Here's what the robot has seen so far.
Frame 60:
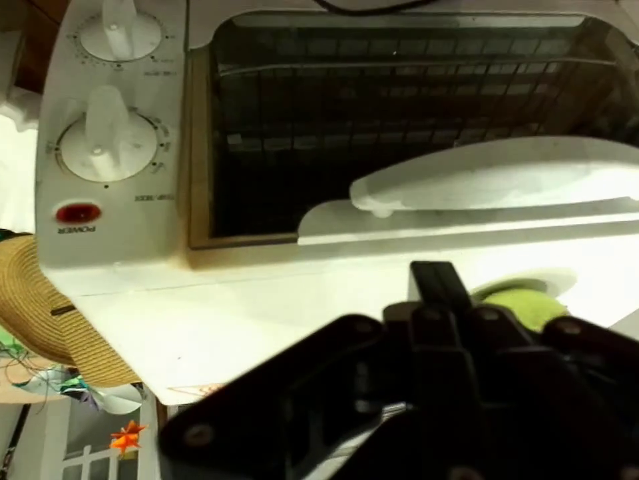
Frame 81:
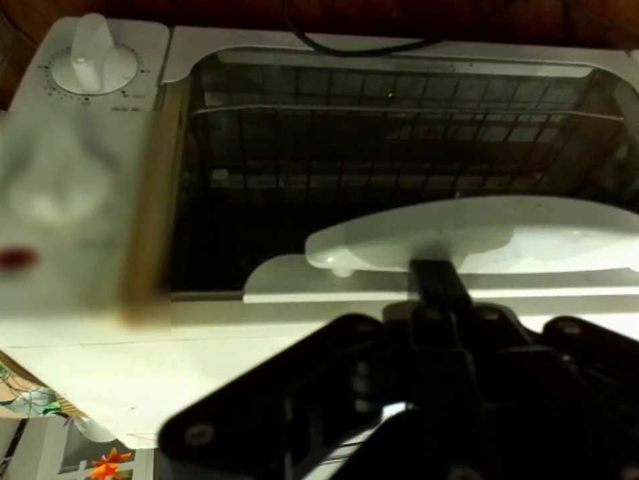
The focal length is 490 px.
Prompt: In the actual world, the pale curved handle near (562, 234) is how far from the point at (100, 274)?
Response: 171 mm

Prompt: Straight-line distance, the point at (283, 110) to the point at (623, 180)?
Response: 213 mm

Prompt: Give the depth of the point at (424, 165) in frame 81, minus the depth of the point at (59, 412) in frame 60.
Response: -1726 mm

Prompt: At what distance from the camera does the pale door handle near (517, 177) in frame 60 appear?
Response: 208 mm

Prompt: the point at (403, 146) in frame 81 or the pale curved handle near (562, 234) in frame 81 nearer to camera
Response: the pale curved handle near (562, 234) in frame 81

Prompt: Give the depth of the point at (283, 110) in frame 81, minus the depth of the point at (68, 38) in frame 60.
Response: 42 mm

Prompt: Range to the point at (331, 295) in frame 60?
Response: 239 mm

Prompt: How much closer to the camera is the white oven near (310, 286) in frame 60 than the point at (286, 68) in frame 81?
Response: 62 mm

